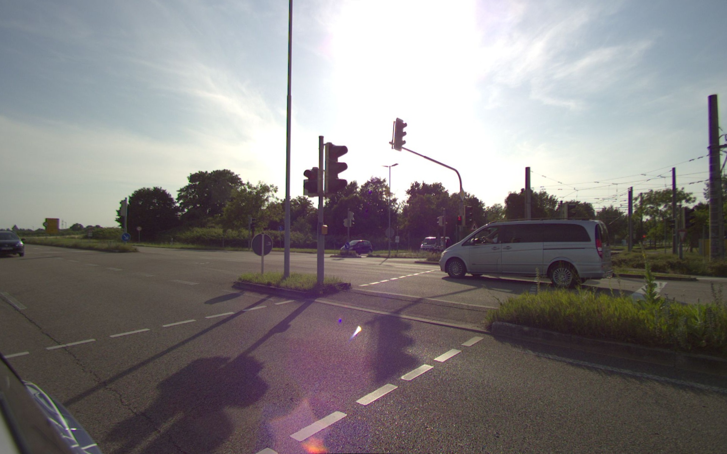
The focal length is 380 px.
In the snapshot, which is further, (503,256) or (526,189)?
(526,189)

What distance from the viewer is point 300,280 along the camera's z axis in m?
9.11

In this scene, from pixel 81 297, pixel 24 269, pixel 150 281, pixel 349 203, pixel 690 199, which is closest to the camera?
pixel 81 297

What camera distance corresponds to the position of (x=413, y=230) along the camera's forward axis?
64926mm

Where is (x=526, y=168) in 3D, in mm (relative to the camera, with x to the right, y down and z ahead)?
(18274, -5983, 40912)

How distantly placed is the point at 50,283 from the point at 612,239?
50.7ft

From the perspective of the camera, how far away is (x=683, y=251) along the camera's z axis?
68.0 feet

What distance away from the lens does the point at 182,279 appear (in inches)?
447

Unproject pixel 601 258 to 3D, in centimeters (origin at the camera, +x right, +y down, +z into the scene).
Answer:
(633, 84, 981)

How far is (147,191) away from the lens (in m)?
76.8

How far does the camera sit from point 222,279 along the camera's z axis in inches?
454

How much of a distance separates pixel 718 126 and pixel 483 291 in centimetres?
2415

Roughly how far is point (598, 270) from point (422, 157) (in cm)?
1031

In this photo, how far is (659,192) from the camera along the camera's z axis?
50465 millimetres

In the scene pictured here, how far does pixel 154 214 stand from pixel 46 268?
208 feet

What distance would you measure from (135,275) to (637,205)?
61.8m

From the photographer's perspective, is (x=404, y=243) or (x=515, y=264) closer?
(x=515, y=264)

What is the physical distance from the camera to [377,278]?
11.9 m

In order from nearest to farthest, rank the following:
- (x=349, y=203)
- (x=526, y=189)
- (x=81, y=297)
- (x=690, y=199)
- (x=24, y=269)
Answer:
1. (x=81, y=297)
2. (x=24, y=269)
3. (x=526, y=189)
4. (x=690, y=199)
5. (x=349, y=203)

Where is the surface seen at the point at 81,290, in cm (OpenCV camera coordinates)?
(-695, 159, 952)

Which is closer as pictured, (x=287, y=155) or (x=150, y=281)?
(x=287, y=155)

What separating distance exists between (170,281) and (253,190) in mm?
40603

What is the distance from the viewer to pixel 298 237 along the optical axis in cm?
6039
